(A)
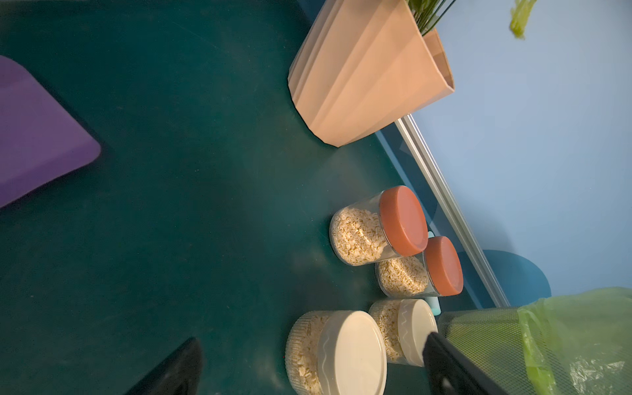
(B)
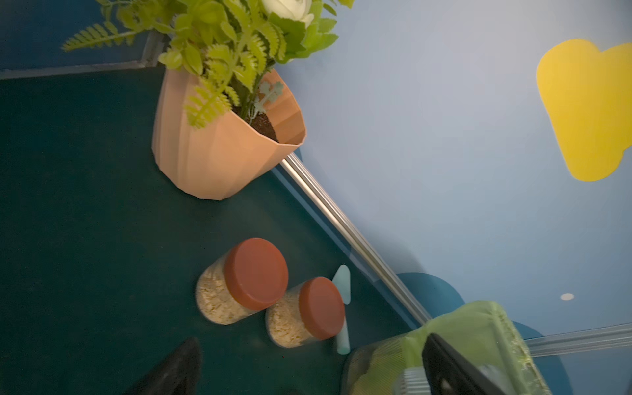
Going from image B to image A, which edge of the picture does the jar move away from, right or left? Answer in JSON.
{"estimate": "left"}
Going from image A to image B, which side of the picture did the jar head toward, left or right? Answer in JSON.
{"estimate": "left"}
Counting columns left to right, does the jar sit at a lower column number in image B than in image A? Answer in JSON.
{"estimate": "yes"}
